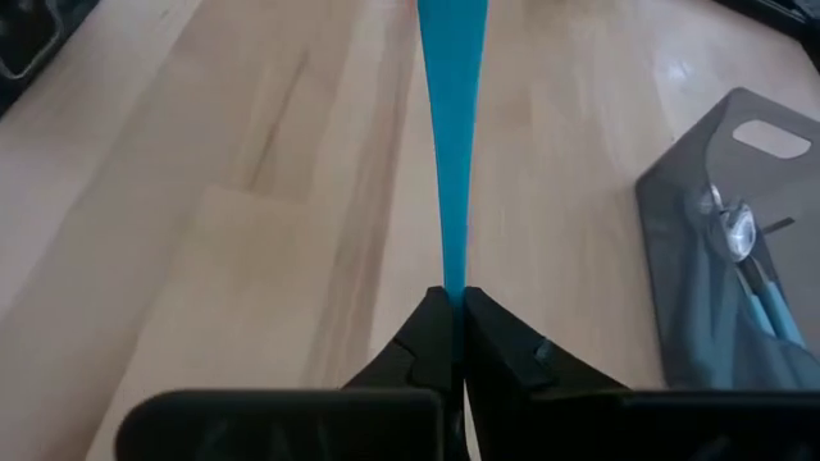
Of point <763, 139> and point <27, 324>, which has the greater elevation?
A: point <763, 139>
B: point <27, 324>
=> A
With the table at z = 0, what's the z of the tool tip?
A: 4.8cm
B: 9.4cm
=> B
